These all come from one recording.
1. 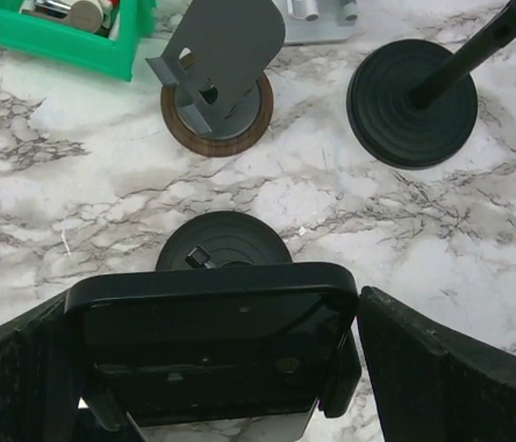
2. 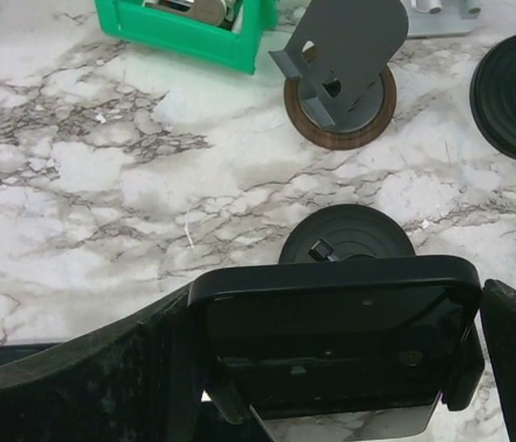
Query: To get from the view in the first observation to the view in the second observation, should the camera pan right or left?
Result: left
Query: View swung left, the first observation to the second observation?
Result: yes
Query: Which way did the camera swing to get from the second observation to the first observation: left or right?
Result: right
